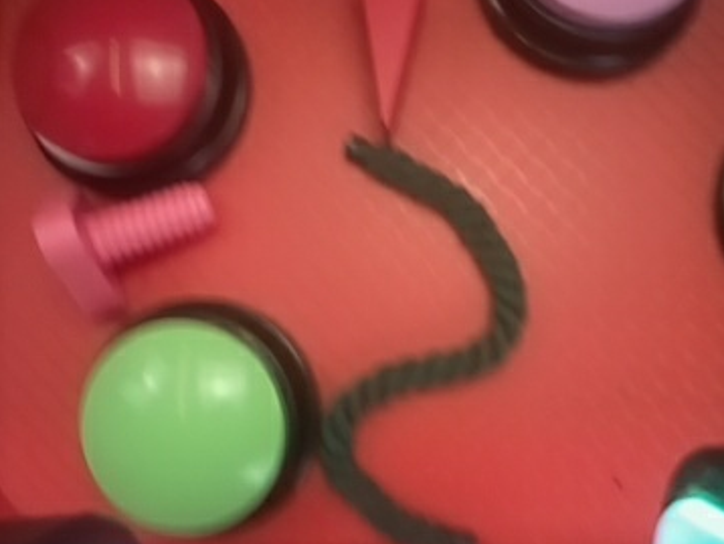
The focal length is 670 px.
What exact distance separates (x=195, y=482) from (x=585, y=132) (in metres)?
0.191

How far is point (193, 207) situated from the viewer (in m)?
0.248

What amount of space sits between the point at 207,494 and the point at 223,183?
0.376 ft

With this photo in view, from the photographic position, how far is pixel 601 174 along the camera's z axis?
25.2 cm

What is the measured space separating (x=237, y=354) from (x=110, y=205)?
0.085 m

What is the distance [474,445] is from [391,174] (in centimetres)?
10.6

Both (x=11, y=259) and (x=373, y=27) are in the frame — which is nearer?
(x=373, y=27)

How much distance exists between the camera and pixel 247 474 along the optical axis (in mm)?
220

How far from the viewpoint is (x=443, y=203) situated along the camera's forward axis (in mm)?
247

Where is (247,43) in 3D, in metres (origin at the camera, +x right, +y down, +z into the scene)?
(-0.044, -0.089, 0.266)

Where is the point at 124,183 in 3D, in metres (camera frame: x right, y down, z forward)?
(-0.087, -0.033, 0.252)

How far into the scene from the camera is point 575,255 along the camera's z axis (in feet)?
0.817

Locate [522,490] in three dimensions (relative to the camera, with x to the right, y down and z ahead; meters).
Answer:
(0.060, 0.082, 0.242)

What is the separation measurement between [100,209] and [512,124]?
0.161 meters

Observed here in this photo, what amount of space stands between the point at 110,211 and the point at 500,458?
0.170m

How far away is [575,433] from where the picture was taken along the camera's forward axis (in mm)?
242

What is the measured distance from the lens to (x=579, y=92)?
0.839ft

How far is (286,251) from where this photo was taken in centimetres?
25.6

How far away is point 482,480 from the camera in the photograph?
9.57 inches
